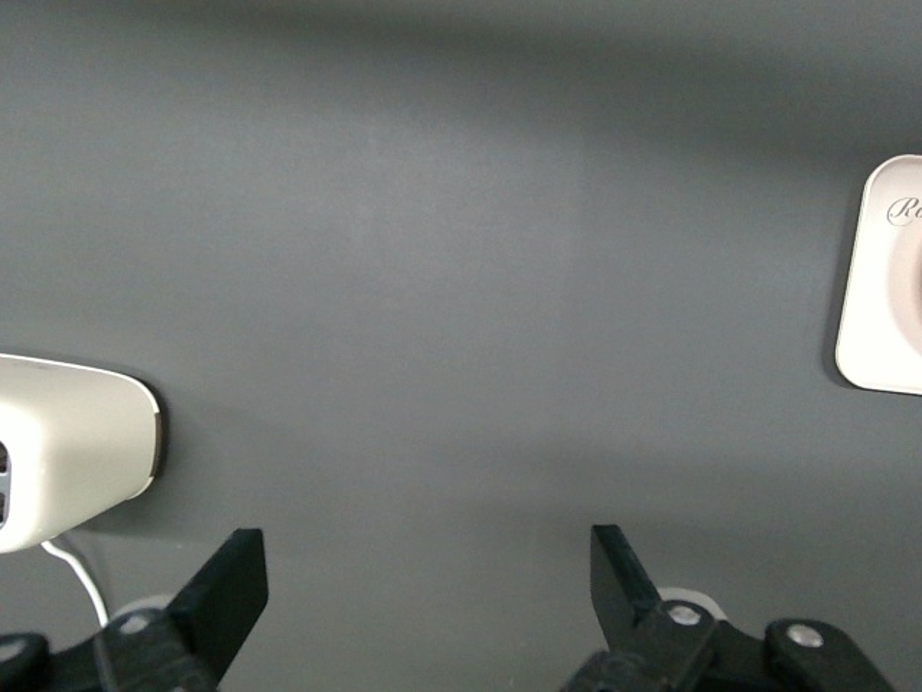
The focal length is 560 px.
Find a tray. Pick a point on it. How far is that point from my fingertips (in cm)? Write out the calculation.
Where the fingertips would meet: at (430, 563), depth ≈ 16.4 cm
Tray: at (872, 287), depth ≈ 53.6 cm
Ahead = object depth − fingertip depth = 53.6 − 16.4 = 37.2 cm
Right of the fingertips ≈ 40.5 cm
Down from the fingertips ≈ -12.5 cm
Distance = √(ahead² + right² + down²) = √(37.2² + 40.5² + (-12.5)²) = 56.4 cm
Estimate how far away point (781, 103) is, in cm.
52.8
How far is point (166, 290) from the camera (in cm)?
58.3
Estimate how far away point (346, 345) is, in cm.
57.6
